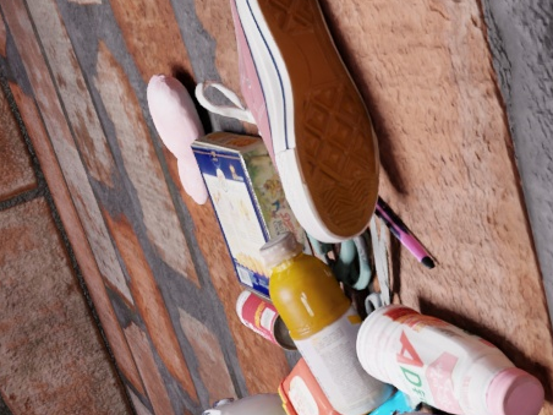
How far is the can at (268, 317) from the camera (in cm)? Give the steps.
Endpoints: (235, 306), (296, 348)
True size ≈ 8.7 cm
Apparent size = √((296 - 235)² + (348 - 306)²) = 74 px
Focal length ≈ 1120 px
Depth = focal length · true size / apparent size = 1120 · 8.7 / 74 = 131.7 cm
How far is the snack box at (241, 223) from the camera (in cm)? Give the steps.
Endpoints: (210, 132), (268, 293)
True size ≈ 18.8 cm
Apparent size = √((268 - 210)² + (293 - 132)²) = 171 px
Depth = focal length · true size / apparent size = 1120 · 18.8 / 171 = 123.1 cm
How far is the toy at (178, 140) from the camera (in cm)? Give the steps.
Endpoints: (154, 74), (207, 200)
True size ≈ 16.7 cm
Apparent size = √((207 - 154)² + (200 - 74)²) = 137 px
Depth = focal length · true size / apparent size = 1120 · 16.7 / 137 = 136.5 cm
